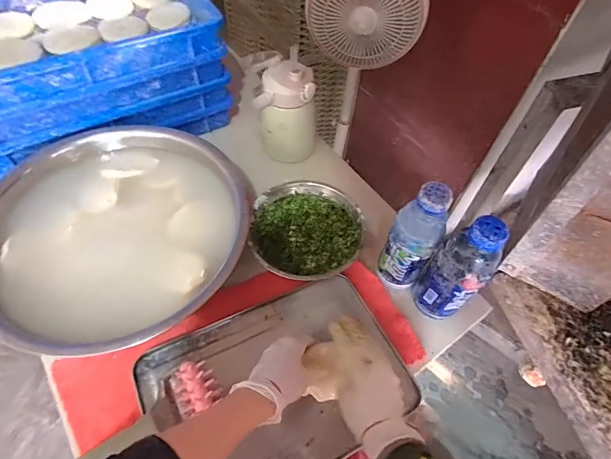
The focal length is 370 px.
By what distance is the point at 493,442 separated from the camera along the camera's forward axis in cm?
75.2

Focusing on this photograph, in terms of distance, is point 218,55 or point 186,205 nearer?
point 186,205

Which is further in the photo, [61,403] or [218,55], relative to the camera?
[218,55]

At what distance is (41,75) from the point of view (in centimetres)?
54.5

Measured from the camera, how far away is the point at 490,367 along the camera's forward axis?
81.8cm

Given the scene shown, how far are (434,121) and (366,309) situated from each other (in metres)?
0.887

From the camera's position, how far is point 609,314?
0.488 meters

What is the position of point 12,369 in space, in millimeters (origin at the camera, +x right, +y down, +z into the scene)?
(-936, 448, 1196)

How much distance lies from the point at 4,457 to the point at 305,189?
1252 millimetres

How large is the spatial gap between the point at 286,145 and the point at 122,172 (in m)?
0.285

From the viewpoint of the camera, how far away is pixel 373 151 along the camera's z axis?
1.487 meters

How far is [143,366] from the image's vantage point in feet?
1.688

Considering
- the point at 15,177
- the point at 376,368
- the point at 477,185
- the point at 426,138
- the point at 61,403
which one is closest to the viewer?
the point at 376,368

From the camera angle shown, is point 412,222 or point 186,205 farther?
point 186,205

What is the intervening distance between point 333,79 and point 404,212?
39.27 inches

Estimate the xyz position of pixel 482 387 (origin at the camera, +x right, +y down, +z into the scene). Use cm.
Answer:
(38.2, 34.1, 80.6)

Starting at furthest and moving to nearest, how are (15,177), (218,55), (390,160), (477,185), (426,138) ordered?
(390,160)
(426,138)
(477,185)
(218,55)
(15,177)

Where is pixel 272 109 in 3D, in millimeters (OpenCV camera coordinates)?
(-59, -212, 662)

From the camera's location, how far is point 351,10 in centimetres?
75.9

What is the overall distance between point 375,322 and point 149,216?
38.3cm

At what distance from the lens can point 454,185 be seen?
121.4 centimetres

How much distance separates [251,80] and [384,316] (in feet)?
2.035

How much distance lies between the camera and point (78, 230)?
55.7 centimetres
